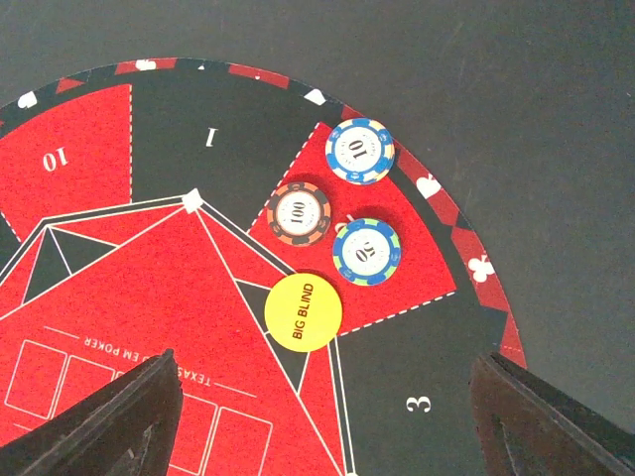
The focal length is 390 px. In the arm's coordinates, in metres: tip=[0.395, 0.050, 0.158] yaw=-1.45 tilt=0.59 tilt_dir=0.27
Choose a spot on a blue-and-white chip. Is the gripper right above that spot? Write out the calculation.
Blue-and-white chip: pixel (360, 148)
Where the gripper would land: (346, 323)
Gap right in the image ≈ 0.011 m
Gap up in the image ≈ 0.105 m
Image right, in the arm's axes = (cos(yaw), sin(yaw)) = (cos(-1.45), sin(-1.45)) = (0.121, -0.993)
Image up, in the arm's axes = (-sin(yaw), cos(yaw)) = (0.993, 0.121)
Move = gap right × image right + gap up × image up = 0.011 × (0.121, -0.993) + 0.105 × (0.993, 0.121) = (0.106, 0.002) m
New position = tip + move = (0.395, 0.050) + (0.106, 0.002) = (0.501, 0.052) m
Length of the move = √(0.106² + 0.002²) = 0.106 m
Lined up (within 0.02 m)? 0.106 ≥ 0.02, so no
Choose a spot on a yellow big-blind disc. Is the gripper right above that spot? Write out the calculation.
Yellow big-blind disc: pixel (303, 306)
Where the gripper would land: (346, 323)
Gap right in the image ≈ -0.026 m
Gap up in the image ≈ 0.010 m
Image right, in the arm's axes = (cos(yaw), sin(yaw)) = (cos(-1.45), sin(-1.45)) = (0.121, -0.993)
Image up, in the arm's axes = (-sin(yaw), cos(yaw)) = (0.993, 0.121)
Move = gap right × image right + gap up × image up = -0.026 × (0.121, -0.993) + 0.010 × (0.993, 0.121) = (0.007, 0.027) m
New position = tip + move = (0.395, 0.050) + (0.007, 0.027) = (0.402, 0.077) m
Length of the move = √(0.007² + 0.027²) = 0.028 m
Lined up (within 0.02 m)? 0.028 ≥ 0.02, so no
